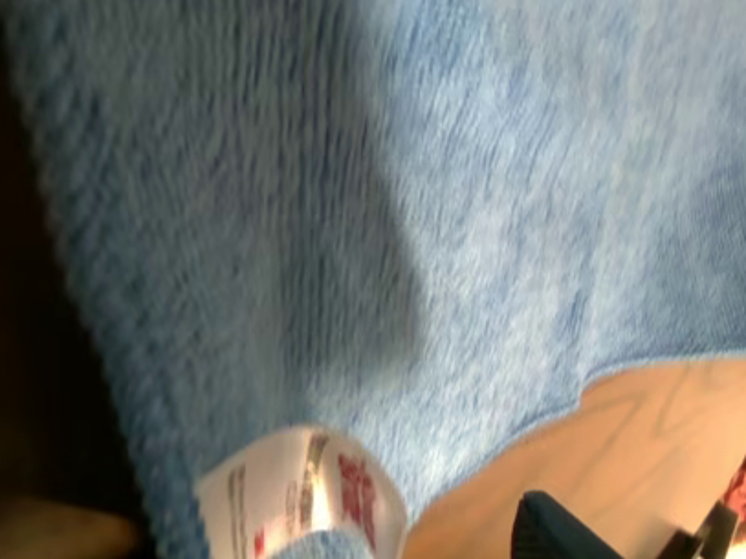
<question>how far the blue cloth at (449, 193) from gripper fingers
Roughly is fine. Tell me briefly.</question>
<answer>6 centimeters in a straight line.</answer>
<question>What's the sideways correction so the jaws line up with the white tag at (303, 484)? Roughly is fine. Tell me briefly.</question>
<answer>It comes to 1 centimeter left.</answer>
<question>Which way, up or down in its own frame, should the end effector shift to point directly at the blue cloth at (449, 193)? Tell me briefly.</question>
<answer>It's up in the gripper's frame.</answer>
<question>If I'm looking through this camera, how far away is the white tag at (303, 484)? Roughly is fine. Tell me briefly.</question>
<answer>10 centimeters, roughly.</answer>
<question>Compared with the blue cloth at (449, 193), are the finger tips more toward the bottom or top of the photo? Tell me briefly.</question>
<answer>The finger tips are closer to the bottom edge than the blue cloth at (449, 193).</answer>
